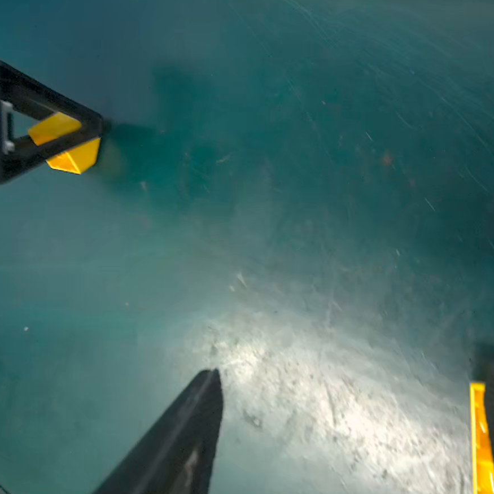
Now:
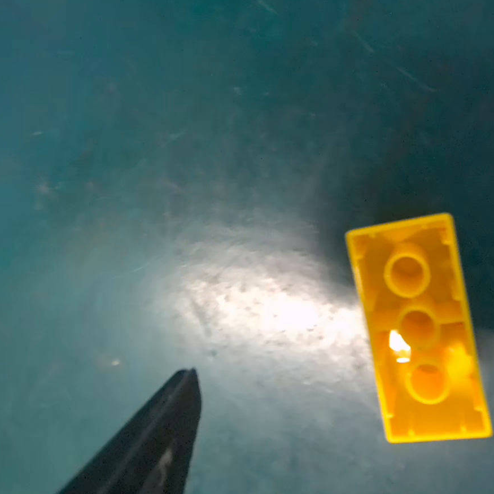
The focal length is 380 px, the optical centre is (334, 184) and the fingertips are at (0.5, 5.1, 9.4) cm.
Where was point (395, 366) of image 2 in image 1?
out of view
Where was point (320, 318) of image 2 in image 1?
[426, 437]
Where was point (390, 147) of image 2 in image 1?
out of view
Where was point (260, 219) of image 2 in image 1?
[395, 348]
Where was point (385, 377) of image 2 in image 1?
out of view
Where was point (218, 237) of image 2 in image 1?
[360, 351]
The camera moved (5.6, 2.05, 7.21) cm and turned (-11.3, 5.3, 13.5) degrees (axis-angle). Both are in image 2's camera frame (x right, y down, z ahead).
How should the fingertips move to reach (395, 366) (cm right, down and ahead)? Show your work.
Same point in image 1: out of view, so can't triangulate
Depth ≈ 12.3 cm
Right of the camera ≈ 2.0 cm
Down from the camera ≈ 5.5 cm
From the fingertips = (right, down, depth) − fingertips = (2.0, 5.5, 12.3) − (0.5, 5.1, 9.4) = (1.5, 0.4, 2.9) cm
Between the fingers? no
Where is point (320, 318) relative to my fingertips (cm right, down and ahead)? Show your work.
Same point in image 1: (426, 437)
Lens distortion: small
Corrected for the turn = (426, 437) rotated by (11.3, -5.3, -13.5) degrees = (424, 316)
Shift in x = 424 − 320 = 104 px
Pixels from centre = 424 − 334 = 90 px
Depth = (focal length × move right − pixels from centre × move ahead) / shift = (380 × 5.6 − 90 × 7.21) / 104 = (2128 − 648.9) / 104 = 1479.1 / 104 = 14.2 cm
Right of the camera ≈ -0.5 cm
Down from the camera ≈ 4.6 cm
From the fingertips = (right, down, depth) − fingertips = (-0.5, 4.6, 14.2) − (0.5, 5.1, 9.4) = (-1.0, -0.5, 4.8) cm
Between the fingers? no
